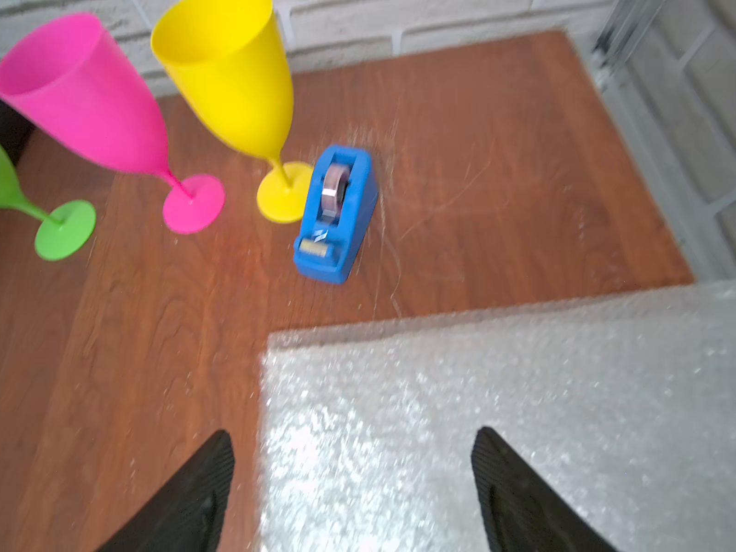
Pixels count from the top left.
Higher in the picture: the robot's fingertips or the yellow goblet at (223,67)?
the yellow goblet at (223,67)
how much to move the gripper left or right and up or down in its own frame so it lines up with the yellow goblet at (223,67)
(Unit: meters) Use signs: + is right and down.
[-0.081, -0.107]
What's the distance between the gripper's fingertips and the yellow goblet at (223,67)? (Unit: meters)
0.206
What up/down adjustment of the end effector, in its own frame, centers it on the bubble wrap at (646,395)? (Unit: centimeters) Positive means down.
+8.9
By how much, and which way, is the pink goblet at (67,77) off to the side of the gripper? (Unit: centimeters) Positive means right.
-18.9
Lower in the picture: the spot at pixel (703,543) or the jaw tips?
the spot at pixel (703,543)
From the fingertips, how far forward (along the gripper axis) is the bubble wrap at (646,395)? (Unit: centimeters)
10.3
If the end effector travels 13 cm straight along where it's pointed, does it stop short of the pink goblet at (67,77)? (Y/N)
Y
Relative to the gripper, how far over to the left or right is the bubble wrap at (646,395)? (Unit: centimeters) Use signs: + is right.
+21.2
